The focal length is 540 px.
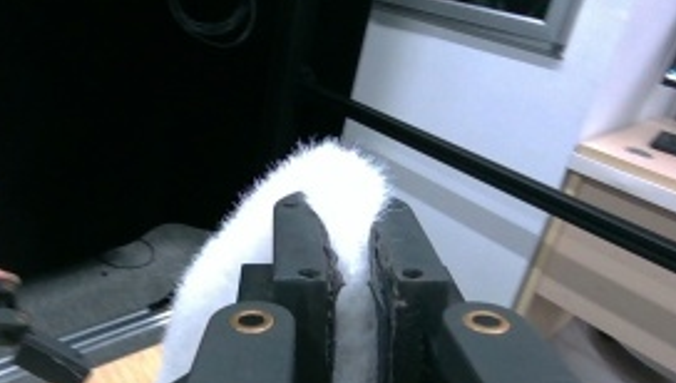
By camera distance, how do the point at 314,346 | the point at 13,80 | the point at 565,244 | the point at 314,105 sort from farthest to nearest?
the point at 314,105 > the point at 565,244 > the point at 13,80 > the point at 314,346

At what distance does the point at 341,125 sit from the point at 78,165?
0.75 metres

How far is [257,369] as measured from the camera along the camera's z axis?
6.1 cm

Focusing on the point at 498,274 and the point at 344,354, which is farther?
the point at 498,274

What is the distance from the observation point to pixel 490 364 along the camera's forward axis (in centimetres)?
6.3

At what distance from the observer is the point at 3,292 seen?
26.8cm

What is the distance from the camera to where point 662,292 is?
1.25 metres

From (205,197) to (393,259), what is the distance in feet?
5.99

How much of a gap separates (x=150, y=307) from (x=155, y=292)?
0.07 m

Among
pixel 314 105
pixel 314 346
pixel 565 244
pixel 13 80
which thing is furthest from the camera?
pixel 314 105

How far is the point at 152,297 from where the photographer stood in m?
1.66

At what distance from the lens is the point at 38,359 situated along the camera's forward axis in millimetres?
266

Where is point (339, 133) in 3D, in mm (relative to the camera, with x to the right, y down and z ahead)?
(0, -165, 1540)

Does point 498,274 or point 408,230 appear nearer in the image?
point 408,230

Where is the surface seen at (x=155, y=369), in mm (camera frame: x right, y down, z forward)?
(-215, 209, 612)

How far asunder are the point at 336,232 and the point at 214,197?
1.82 m

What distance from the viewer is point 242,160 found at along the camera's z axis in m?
1.86

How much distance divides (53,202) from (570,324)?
1.71 meters

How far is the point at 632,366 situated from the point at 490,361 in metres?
1.99

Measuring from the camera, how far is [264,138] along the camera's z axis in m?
1.55

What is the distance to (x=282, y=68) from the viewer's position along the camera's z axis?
144.9 centimetres

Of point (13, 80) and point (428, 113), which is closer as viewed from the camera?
point (13, 80)

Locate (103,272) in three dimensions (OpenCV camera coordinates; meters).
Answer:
(-0.775, 0.266, 1.711)
